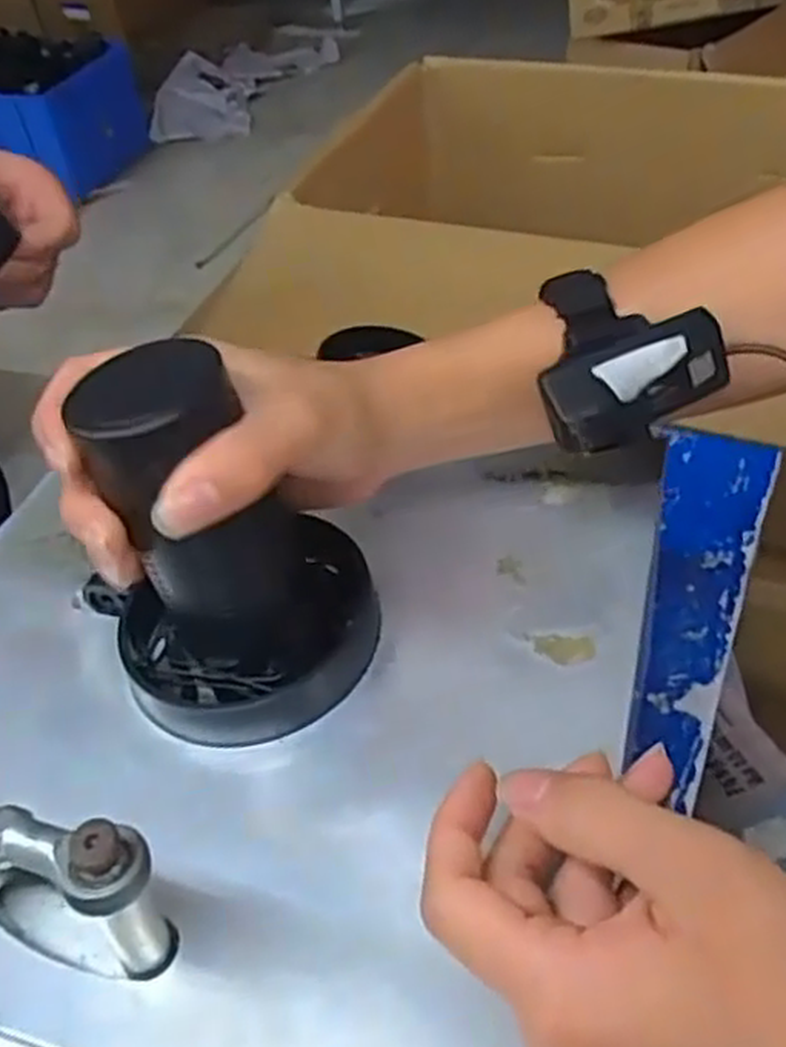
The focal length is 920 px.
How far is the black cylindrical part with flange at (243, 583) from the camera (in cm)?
33.5
